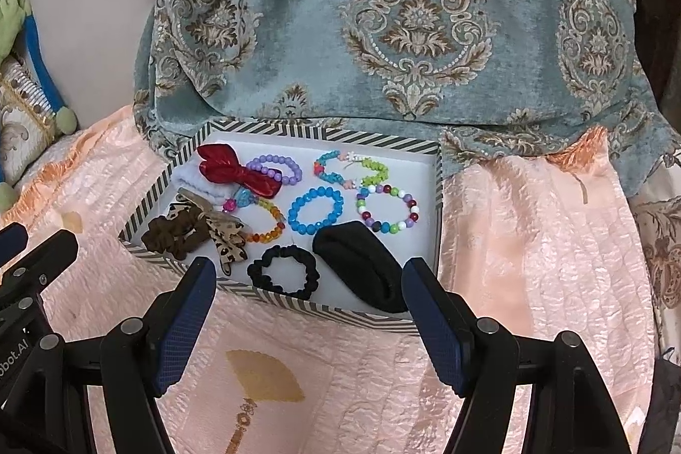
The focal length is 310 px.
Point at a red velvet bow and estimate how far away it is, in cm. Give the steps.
Pixel: (221, 166)
Edge pixels: (197, 147), (267, 197)
Apparent span = sqrt((267 - 197)^2 + (197 - 147)^2) = 86 px
True span: about 10.6 cm
Distance = focal length * true span / apparent span = 310 * 10.6 / 86 = 38.2 cm
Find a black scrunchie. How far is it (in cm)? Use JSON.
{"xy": [269, 257], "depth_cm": 30.1}
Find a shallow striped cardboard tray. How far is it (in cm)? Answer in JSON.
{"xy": [269, 128], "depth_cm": 42.4}
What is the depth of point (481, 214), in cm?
29.3
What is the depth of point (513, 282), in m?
0.25
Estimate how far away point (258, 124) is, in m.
0.43
